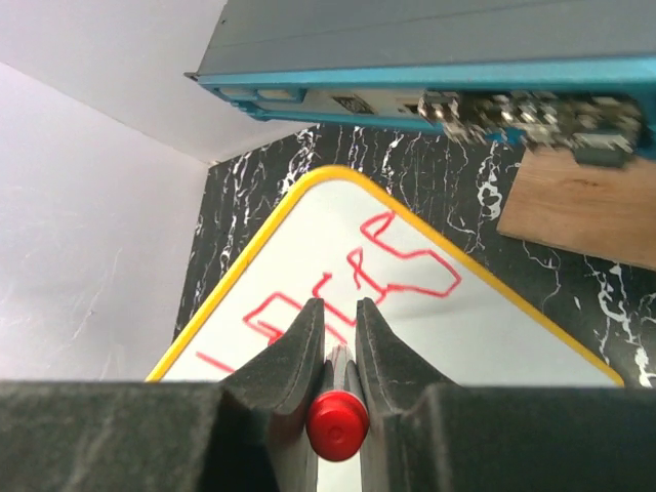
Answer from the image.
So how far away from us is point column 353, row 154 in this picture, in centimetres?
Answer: 60.7 centimeters
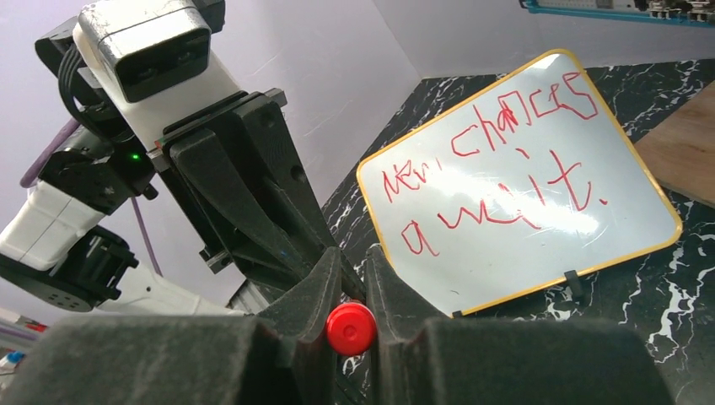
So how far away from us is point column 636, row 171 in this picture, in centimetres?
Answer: 42.1 centimeters
